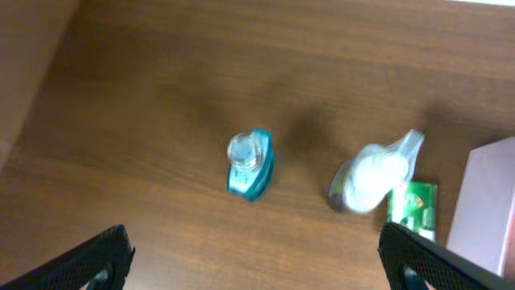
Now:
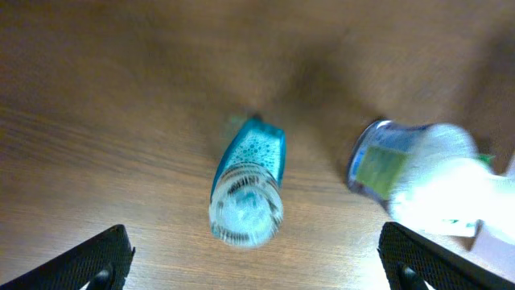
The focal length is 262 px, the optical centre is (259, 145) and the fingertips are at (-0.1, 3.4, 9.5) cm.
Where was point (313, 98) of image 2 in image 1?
[303, 143]
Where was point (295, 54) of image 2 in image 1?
[291, 115]
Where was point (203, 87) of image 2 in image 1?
[231, 132]
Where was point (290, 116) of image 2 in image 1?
[288, 154]
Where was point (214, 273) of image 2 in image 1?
[224, 271]
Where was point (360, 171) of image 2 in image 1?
[334, 187]
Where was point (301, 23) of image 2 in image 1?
[296, 99]
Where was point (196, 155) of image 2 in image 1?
[220, 175]
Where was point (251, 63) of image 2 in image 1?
[263, 120]
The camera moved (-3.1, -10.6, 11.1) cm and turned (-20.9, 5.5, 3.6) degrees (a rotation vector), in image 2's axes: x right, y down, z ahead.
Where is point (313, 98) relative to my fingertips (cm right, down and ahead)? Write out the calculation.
In image 1: (303, 143)
Lens distortion: small
Corrected for the turn = (303, 143) rotated by (20.9, -5.5, -3.6) degrees = (276, 41)
Disparity in y = 41 - 98 = -57 px
Pixels from centre = 41 - 145 = -104 px
Depth = (focal length × move down - pixels from centre × move ahead) / disparity = (262 × (-10.6) - (-104) × 11.1) / (-57) = (-2777.2 - (-1154.4)) / (-57) = -1622.8 / (-57) = 28.5 cm
Right of the camera = (x - centre x) × depth / focal length = (313 - 259) × 28.5 / 262 = 5.9 cm
Down from the camera = (y - centre y) × depth / focal length = (98 - 145) × 28.5 / 262 = -5.1 cm
Offset = (right, down, depth) - fingertips = (5.9, -5.1, 28.5) - (-0.1, 3.4, 9.5) = (6.0, -8.5, 19.0) cm
Would closing now pinch that exact spot? no
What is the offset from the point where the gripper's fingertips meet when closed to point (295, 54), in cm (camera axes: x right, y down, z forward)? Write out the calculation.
In image 1: (291, 115)
Lens distortion: small
Corrected for the turn = (291, 115) rotated by (20.9, -5.5, -3.6) degrees = (262, 8)
Disparity in y = 8 - 54 = -46 px
Pixels from centre = 8 - 145 = -137 px
Depth = (focal length × move down - pixels from centre × move ahead) / disparity = (262 × (-10.6) - (-137) × 11.1) / (-46) = (-2777.2 - (-1520.7)) / (-46) = -1256.5 / (-46) = 27.3 cm
Right of the camera = (x - centre x) × depth / focal length = (295 - 259) × 27.3 / 262 = 3.8 cm
Down from the camera = (y - centre y) × depth / focal length = (54 - 145) × 27.3 / 262 = -9.5 cm
Offset = (right, down, depth) - fingertips = (3.8, -9.5, 27.3) - (-0.1, 3.4, 9.5) = (3.9, -12.9, 17.8) cm
Would closing now pinch that exact spot? no
